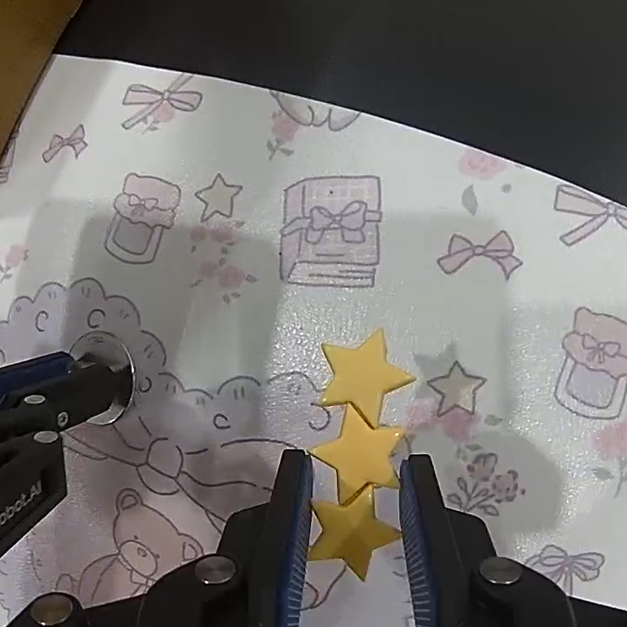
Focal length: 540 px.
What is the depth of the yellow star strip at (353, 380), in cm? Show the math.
Physical size ≈ 1.9 cm
Edges: (335, 404), (385, 340)
Size in pixels = √((385 − 335)² + (404 − 340)²) = 81 px
Depth = focal length × physical size ÷ size in pixels = 540 × 1.9 ÷ 81 = 12.7 cm
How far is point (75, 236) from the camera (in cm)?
21.4
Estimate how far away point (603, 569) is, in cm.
17.4
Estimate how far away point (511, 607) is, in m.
0.071
